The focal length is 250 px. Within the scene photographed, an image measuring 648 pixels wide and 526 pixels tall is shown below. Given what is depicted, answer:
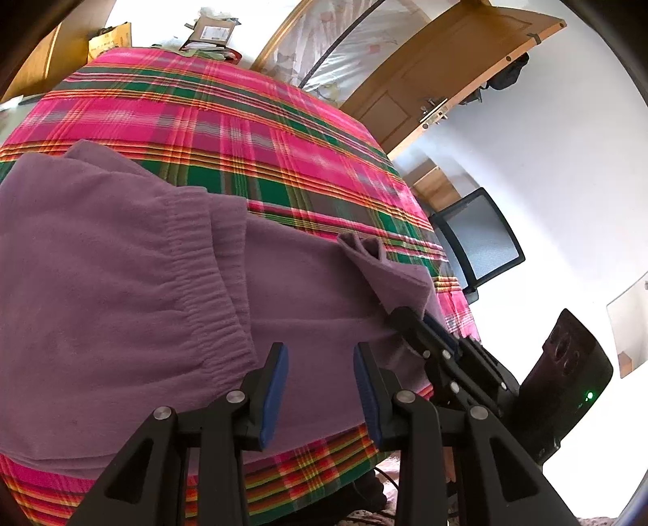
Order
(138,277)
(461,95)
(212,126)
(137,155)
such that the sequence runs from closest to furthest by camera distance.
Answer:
(138,277) < (137,155) < (212,126) < (461,95)

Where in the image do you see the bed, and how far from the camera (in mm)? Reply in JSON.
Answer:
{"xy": [243, 134], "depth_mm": 267}

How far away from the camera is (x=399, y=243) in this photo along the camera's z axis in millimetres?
370

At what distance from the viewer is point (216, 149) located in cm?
22.6

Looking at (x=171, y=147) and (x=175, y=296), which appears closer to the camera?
(x=175, y=296)

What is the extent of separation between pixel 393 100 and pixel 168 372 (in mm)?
1555

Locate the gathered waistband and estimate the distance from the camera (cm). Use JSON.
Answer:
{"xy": [203, 275], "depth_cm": 12.6}

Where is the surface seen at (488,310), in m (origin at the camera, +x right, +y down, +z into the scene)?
(0.873, 0.142, 1.084)

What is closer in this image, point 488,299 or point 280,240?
point 280,240

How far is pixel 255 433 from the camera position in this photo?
0.065 meters

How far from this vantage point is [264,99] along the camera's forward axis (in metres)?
0.358

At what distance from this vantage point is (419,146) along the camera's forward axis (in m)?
1.324

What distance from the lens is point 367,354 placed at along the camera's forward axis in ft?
0.351

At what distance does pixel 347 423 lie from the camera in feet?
0.515

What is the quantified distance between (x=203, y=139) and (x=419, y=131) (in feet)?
3.259

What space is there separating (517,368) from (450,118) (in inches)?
58.90

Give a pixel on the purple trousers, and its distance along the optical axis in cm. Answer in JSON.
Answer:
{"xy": [122, 304], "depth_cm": 9.6}

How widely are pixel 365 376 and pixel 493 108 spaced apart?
5.373ft

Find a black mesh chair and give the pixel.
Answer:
(478, 243)

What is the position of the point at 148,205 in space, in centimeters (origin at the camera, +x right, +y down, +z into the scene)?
(-9.9, -4.5, 11.2)

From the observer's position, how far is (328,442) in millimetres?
157
